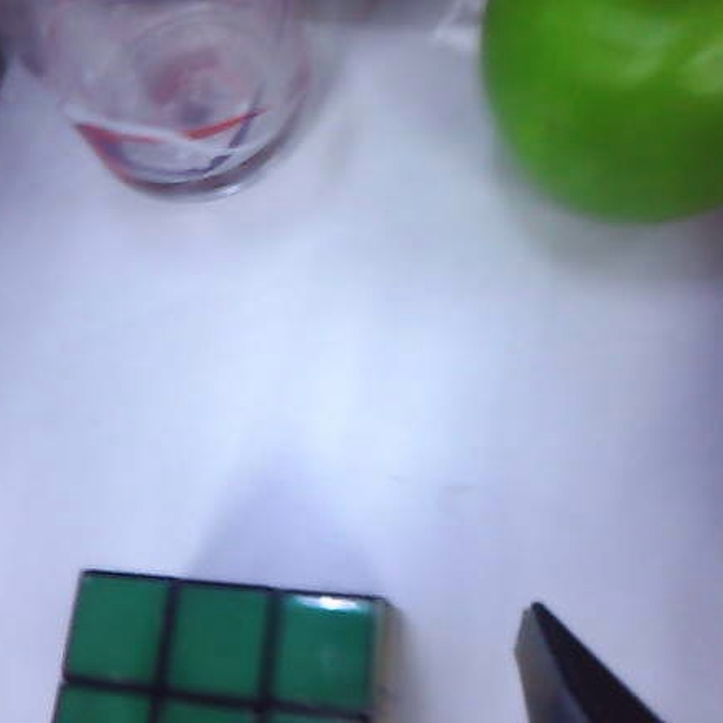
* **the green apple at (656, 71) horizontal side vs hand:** right
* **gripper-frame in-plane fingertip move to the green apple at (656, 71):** right: 8.1 cm, then up: 4.4 cm
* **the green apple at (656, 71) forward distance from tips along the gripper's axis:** 10.2 cm
